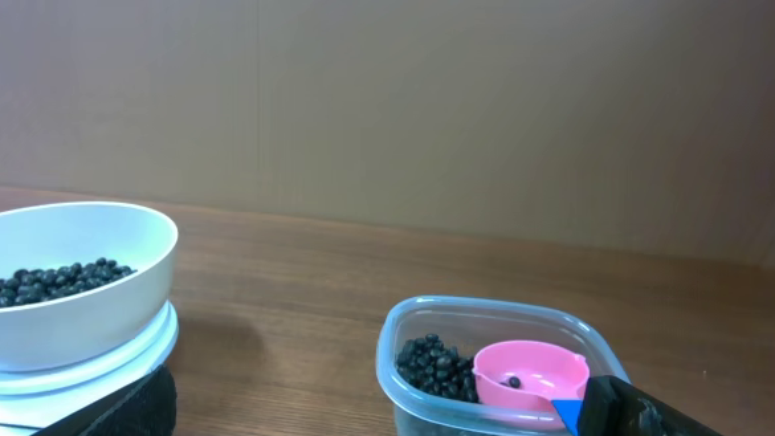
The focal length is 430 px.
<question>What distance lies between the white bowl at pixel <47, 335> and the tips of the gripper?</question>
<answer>approx 26.1 cm</answer>
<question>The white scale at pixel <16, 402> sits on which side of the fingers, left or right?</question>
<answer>It's left for the white scale at pixel <16, 402>.</answer>
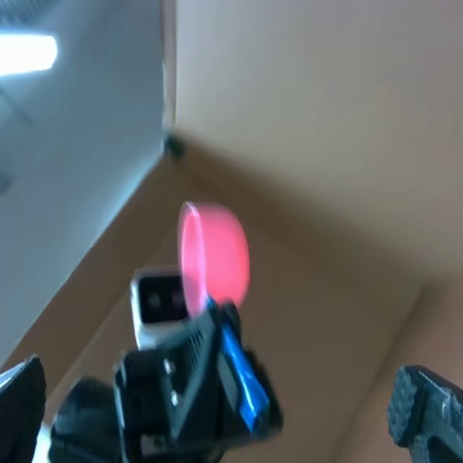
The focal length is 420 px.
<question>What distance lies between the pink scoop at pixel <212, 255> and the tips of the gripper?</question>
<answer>approx 14.5 cm</answer>
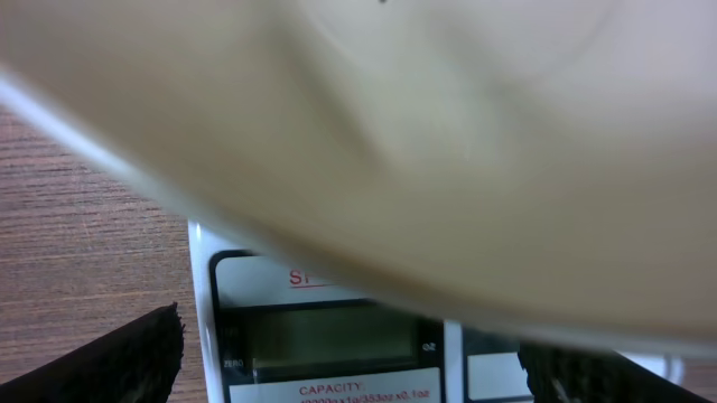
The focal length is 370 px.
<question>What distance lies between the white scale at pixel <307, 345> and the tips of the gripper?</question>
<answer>approx 2.3 cm</answer>
